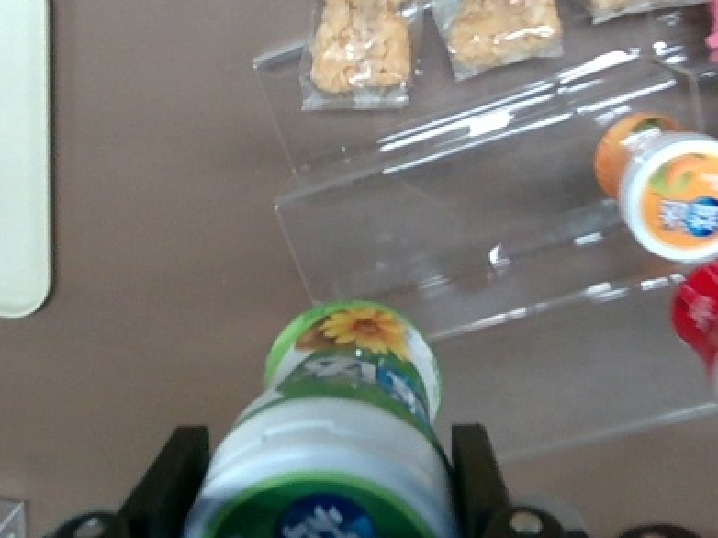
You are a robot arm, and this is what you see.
The spot at (243, 463) has a depth from the camera of 0.131 m.
The spot at (272, 26) is at a depth of 0.460 m.
Comparing the spot at (72, 537) and the spot at (30, 202), the smaller distance from the camera belongs to the spot at (72, 537).
